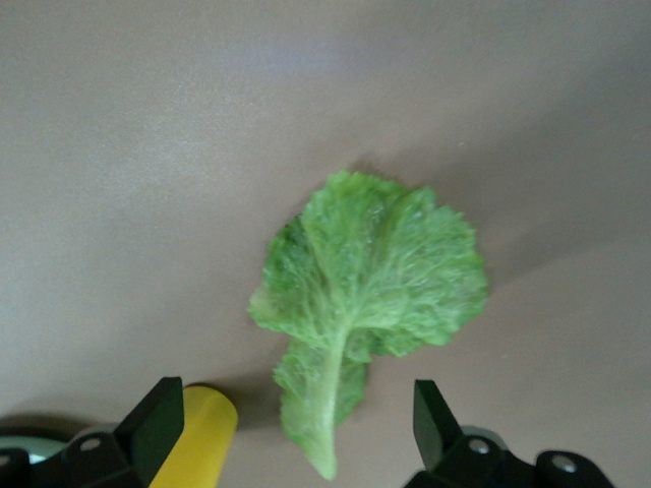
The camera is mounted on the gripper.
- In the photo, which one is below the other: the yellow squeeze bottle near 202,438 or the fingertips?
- the yellow squeeze bottle near 202,438
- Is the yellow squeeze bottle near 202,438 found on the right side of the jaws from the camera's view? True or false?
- false
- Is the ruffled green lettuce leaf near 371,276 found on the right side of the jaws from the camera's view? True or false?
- true
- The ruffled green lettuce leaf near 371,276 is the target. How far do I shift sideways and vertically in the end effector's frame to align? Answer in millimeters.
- 33 mm right; 40 mm up
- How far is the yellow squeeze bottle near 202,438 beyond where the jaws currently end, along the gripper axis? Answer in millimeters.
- 57 mm
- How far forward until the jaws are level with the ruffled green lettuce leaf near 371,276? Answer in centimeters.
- 3.9 cm
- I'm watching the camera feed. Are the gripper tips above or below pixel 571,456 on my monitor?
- above
